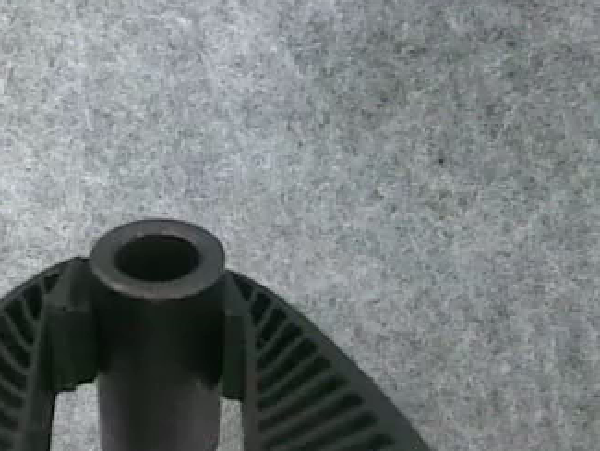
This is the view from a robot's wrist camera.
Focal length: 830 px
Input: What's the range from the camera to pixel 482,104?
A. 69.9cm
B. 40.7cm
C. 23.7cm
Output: C.
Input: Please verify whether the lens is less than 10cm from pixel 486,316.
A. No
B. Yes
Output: A.
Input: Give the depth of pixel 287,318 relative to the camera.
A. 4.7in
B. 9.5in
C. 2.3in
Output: A.
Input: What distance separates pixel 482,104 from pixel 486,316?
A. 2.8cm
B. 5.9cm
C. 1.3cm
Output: B.
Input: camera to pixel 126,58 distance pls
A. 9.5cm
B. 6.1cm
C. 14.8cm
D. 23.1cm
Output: D.
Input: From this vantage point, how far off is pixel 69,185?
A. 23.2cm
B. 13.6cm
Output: A.
